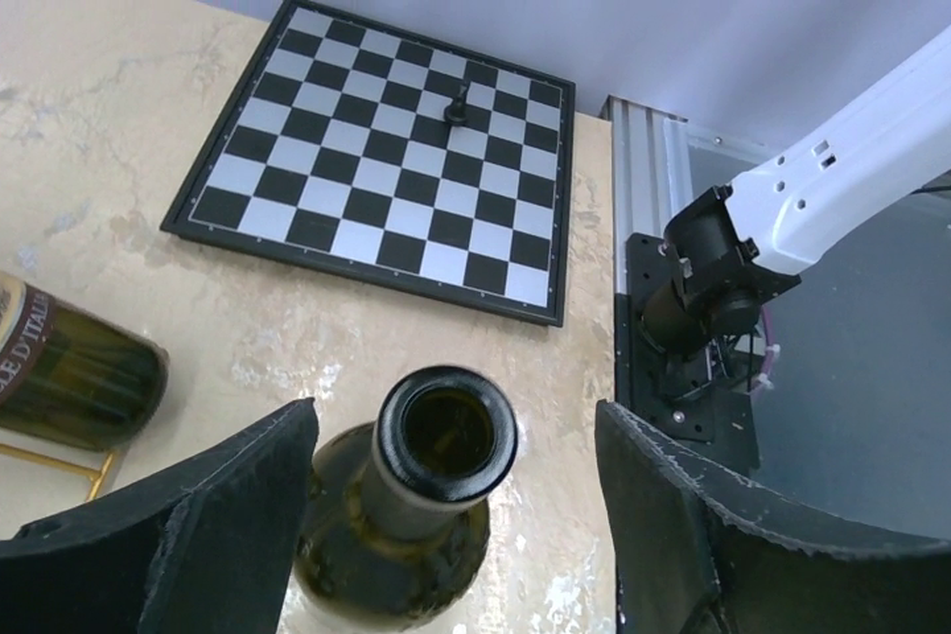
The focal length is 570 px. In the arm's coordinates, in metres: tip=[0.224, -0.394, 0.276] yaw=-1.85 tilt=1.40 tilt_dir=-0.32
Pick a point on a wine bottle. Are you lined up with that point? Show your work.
Wine bottle: at (31, 369)
Going straight down, the gripper lands at: (455, 415)
Gap right in the image: about -0.189 m
Gap up in the image: about 0.070 m
Image right, in the arm's axes = (cos(yaw), sin(yaw)) = (cos(-1.85), sin(-1.85)) = (-0.276, -0.961)
Image up, in the arm's axes = (-sin(yaw), cos(yaw)) = (0.961, -0.276)
Move = gap right * image right + gap up * image up = -0.189 * (-0.276, -0.961) + 0.070 * (0.961, -0.276) = (0.119, 0.162) m
New position = tip + move = (0.224, -0.394) + (0.119, 0.162) = (0.343, -0.232) m
Length of the move = sqrt(0.119^2 + 0.162^2) = 0.201 m
Lined up (within 0.02 m)? 0.201 >= 0.02, so no
